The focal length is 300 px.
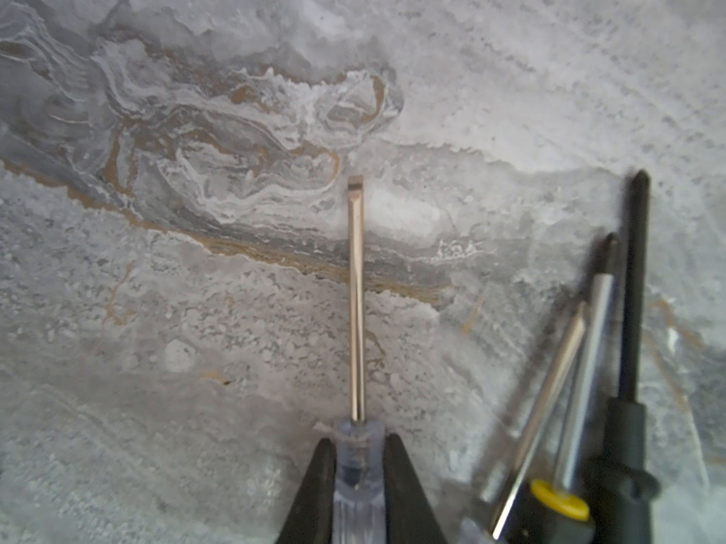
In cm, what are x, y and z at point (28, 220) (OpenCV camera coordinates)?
(-11.4, -1.7, 10.2)

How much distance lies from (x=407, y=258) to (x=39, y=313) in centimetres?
12.5

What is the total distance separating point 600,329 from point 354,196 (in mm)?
87

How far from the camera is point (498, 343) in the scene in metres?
0.098

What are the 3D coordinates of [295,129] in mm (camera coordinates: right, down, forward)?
(-23, -44, 102)

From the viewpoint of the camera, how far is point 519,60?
0.102m

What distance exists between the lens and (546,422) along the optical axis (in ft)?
0.316

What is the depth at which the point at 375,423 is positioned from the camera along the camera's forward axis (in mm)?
96

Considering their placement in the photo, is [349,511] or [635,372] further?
[635,372]

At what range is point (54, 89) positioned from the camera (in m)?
0.104

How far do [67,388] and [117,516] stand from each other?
44mm

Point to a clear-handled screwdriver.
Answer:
[357,301]

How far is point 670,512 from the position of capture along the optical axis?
96 mm

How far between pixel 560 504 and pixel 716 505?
5.8 centimetres

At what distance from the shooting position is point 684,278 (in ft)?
0.322

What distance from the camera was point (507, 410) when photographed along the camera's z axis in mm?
97

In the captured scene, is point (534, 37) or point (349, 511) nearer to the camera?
point (349, 511)
